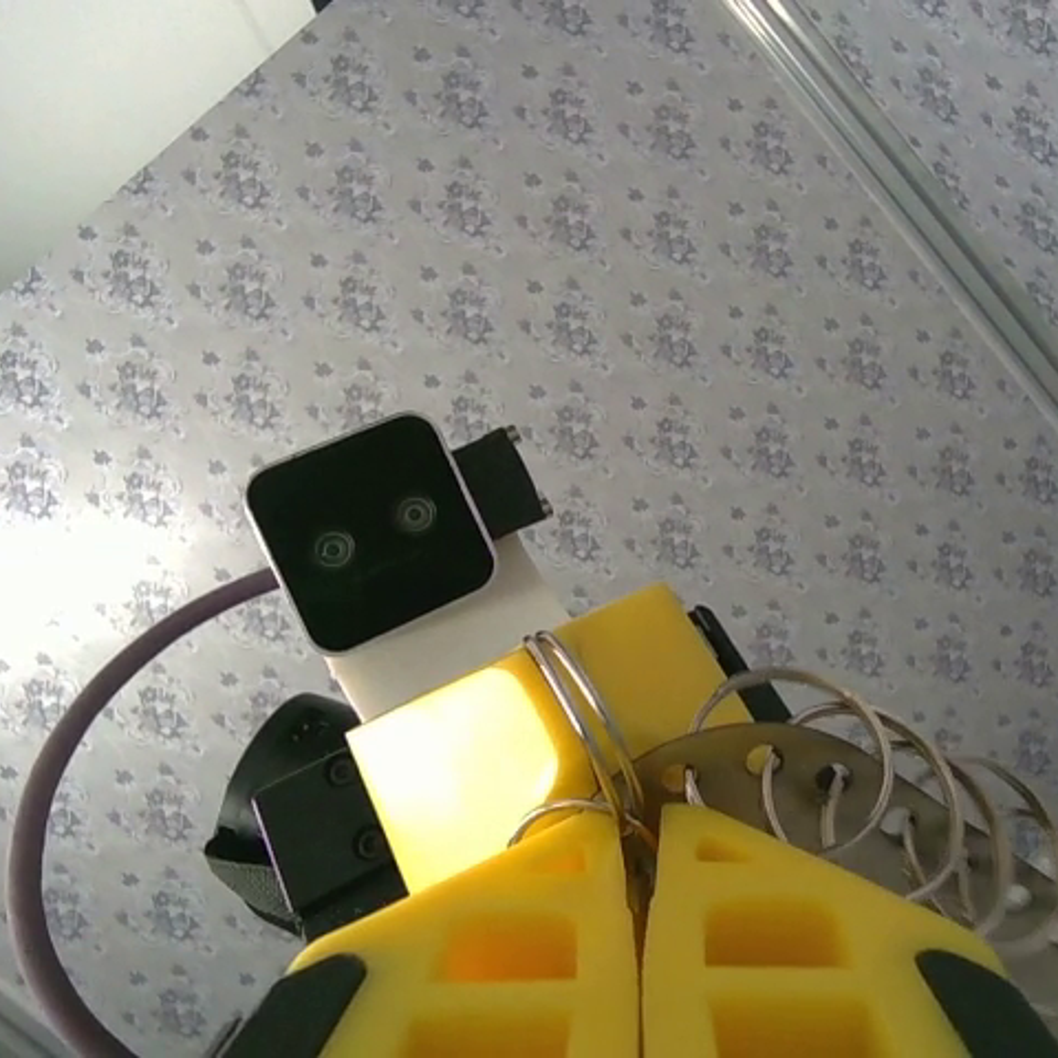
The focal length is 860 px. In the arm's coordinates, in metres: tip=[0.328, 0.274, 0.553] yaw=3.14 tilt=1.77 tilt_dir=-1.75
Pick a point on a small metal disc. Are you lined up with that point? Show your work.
Small metal disc: at (768, 776)
Spot straight below the gripper: (636, 855)
Offset right in the image ~ 0.015 m
Offset up in the image ~ 0.010 m
Image right, in the arm's axes = (cos(yaw), sin(yaw)) = (cos(3.14), sin(3.14)) = (-1.000, 0.002)
Image up, in the arm's axes = (-sin(yaw), cos(yaw)) = (-0.002, -1.000)
Move = offset right * image right + offset up * image up = 0.015 * (-1.000, 0.002) + 0.010 * (-0.002, -1.000) = (-0.015, -0.010) m
Target = tip + move = (0.328, 0.274) + (-0.015, -0.010) = (0.313, 0.264) m
Distance to move = sqrt((-0.015)**2 + (-0.010)**2) = 0.018 m
Lined up (within 0.02 m)? 0.018 < 0.02, so yes
